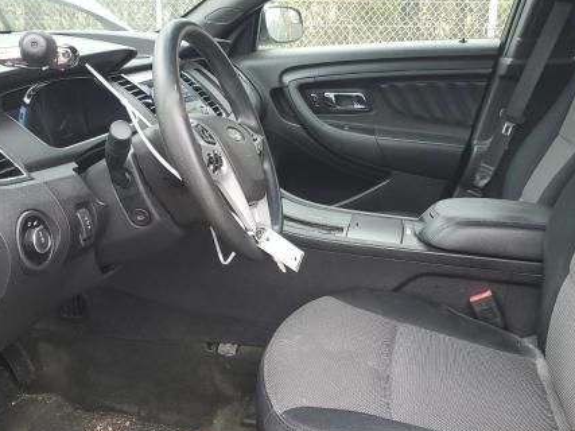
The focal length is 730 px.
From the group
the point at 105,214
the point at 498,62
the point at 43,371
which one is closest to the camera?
the point at 105,214

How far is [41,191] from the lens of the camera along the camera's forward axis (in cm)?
134

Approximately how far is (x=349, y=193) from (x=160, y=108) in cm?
169

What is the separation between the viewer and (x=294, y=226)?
1.91m

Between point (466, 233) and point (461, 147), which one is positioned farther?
point (461, 147)

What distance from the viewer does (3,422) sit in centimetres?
189

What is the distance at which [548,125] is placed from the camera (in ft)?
7.43

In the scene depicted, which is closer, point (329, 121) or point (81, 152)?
point (81, 152)

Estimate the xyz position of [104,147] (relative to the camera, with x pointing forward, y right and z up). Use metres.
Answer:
(1.53, -0.38, 0.14)

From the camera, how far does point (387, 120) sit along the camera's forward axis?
109 inches

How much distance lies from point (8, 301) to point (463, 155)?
1802mm

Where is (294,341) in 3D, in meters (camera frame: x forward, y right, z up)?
(1.42, 0.01, -0.25)

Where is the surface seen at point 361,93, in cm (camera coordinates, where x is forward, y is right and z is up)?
(277, 28, 46)

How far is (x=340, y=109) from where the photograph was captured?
2791 millimetres

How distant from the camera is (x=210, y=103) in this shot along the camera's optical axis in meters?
1.99

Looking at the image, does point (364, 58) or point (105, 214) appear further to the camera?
point (364, 58)

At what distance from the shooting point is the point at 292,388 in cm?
126

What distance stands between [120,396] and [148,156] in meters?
0.88

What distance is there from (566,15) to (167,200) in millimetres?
1628

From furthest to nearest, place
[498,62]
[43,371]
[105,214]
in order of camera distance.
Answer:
[498,62], [43,371], [105,214]

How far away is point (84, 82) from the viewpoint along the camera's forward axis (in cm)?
172

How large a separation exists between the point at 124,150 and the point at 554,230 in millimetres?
952

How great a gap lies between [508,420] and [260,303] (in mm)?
845
